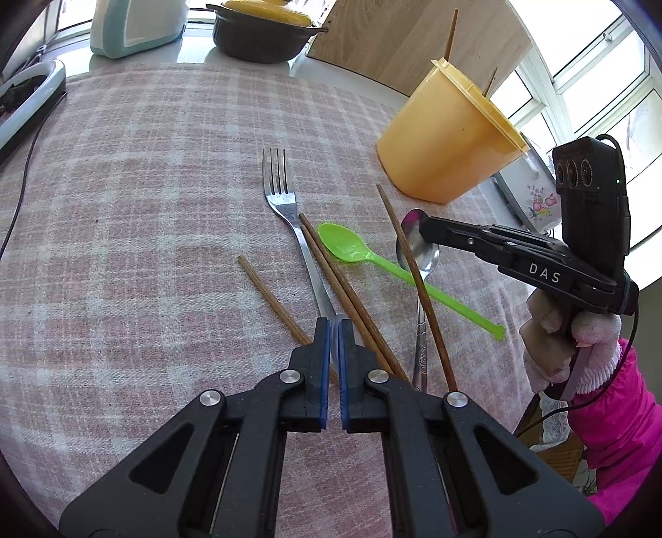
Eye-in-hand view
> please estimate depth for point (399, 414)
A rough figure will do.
About 60 mm.
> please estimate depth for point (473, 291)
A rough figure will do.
About 267 mm.
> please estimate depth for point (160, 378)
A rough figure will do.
About 103 mm.
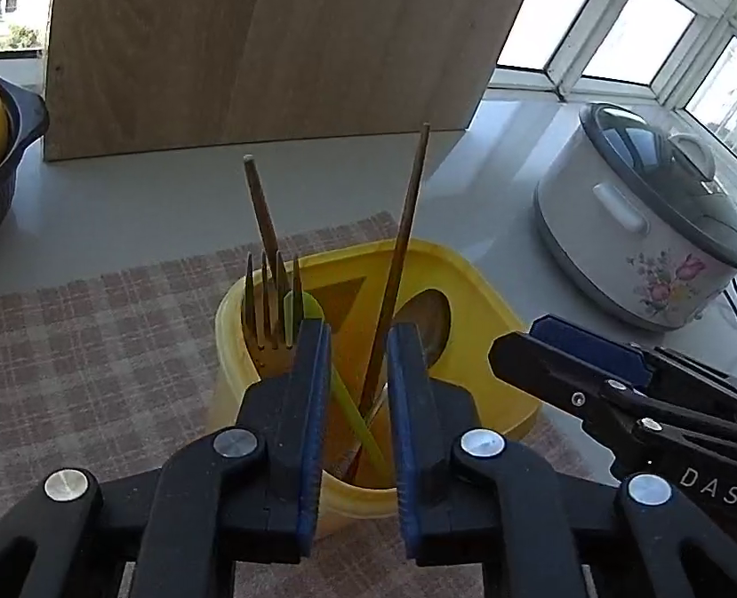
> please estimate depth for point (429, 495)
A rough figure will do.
About 76 mm.
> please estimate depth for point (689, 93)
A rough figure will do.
About 1431 mm.
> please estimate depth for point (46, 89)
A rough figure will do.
About 345 mm.
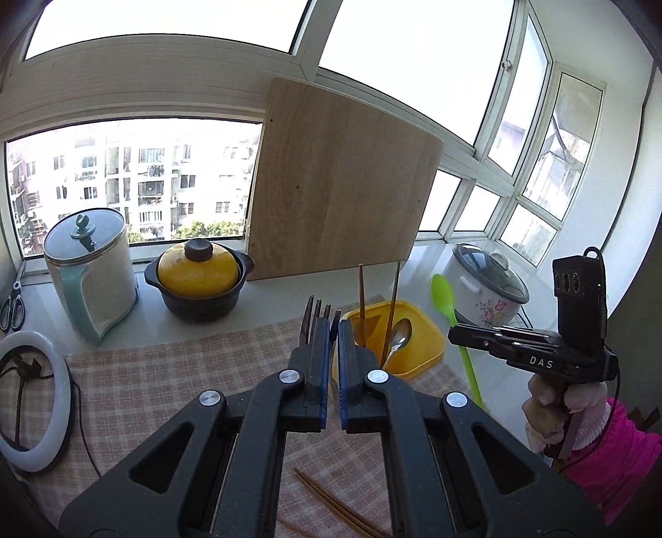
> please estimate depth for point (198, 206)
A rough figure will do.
About 511 mm.
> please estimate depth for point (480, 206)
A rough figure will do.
About 1353 mm.
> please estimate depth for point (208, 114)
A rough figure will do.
About 375 mm.
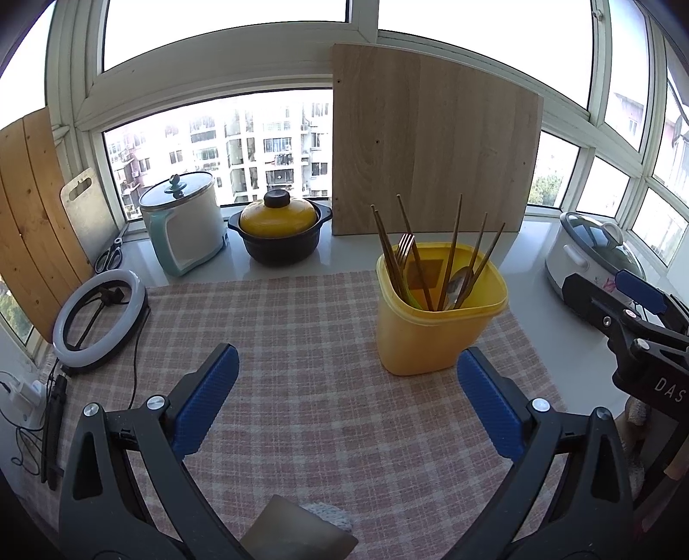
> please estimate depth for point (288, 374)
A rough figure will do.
About 327 mm.
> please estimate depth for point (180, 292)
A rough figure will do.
About 423 mm.
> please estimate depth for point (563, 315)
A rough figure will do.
About 413 mm.
